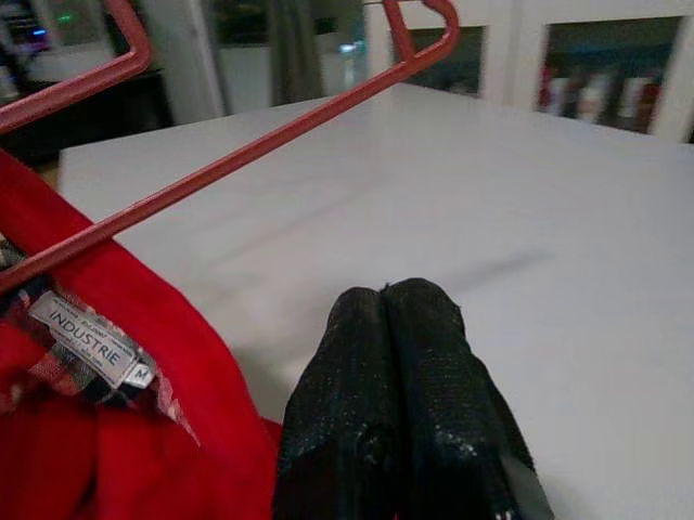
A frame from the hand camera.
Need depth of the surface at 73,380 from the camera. 18 cm
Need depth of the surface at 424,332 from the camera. 7 cm
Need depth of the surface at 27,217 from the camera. 16 cm
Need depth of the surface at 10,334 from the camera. 16 cm
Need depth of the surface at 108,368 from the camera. 18 cm
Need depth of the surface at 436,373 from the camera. 6 cm
